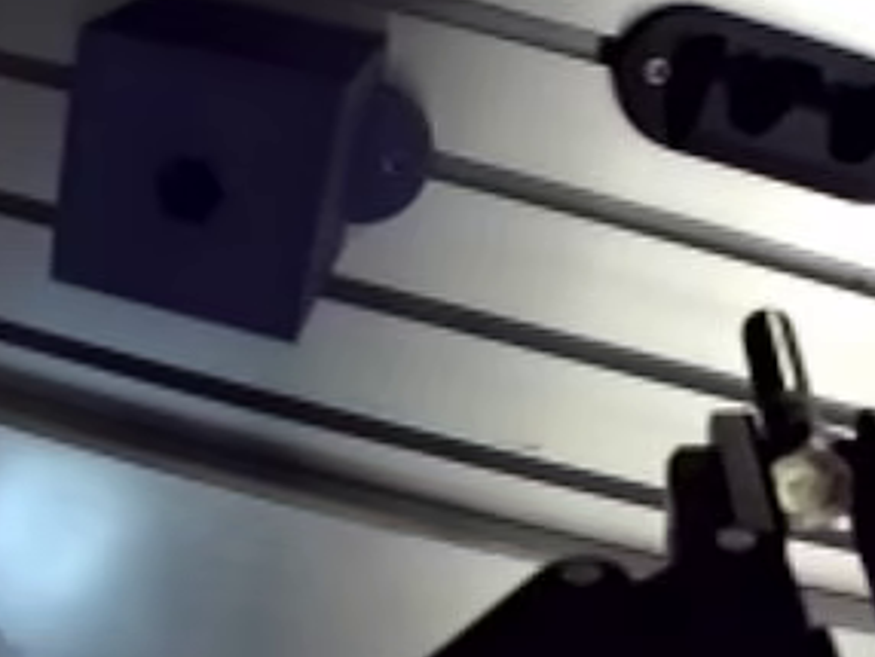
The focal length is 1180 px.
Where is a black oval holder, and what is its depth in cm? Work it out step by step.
Position in the image: (784, 102)
Edge pixels: (749, 173), (791, 33)
Size in the image = √((791 - 749)² + (173 - 33)²) = 146 px
True size ≈ 4.5 cm
Distance = focal length × true size / size in the image = 1180 × 4.5 / 146 = 36.4 cm
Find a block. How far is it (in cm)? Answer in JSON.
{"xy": [212, 157], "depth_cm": 29.2}
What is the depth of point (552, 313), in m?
0.390
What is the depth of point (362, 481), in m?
0.419
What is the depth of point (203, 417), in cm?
40.7
